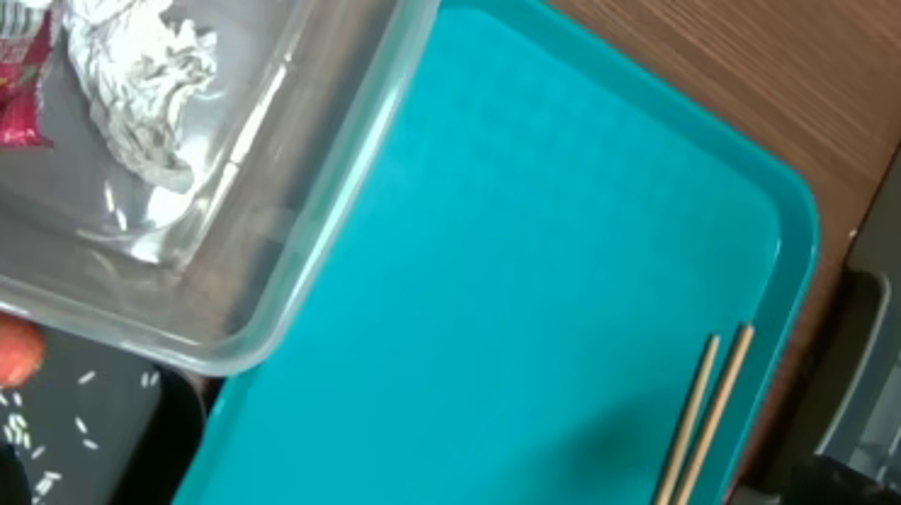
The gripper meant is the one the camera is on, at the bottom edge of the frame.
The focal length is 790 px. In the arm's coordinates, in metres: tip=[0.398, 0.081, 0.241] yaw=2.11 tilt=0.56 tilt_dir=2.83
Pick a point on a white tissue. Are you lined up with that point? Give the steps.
White tissue: at (142, 57)
Where the gripper would land: (139, 233)
Offset right in the image: about -0.001 m
Offset up in the image: about 0.068 m
Image right, in the arm's axes = (cos(yaw), sin(yaw)) = (cos(2.11), sin(2.11)) = (-0.513, 0.858)
Image up, in the arm's axes = (-sin(yaw), cos(yaw)) = (-0.858, -0.513)
Move = offset right * image right + offset up * image up = -0.001 * (-0.513, 0.858) + 0.068 * (-0.858, -0.513) = (-0.058, -0.036) m
New position = tip + move = (0.398, 0.081) + (-0.058, -0.036) = (0.340, 0.045) m
Length of the move = sqrt((-0.058)^2 + (-0.036)^2) = 0.068 m
Lined up (within 0.02 m)? 0.068 >= 0.02, so no
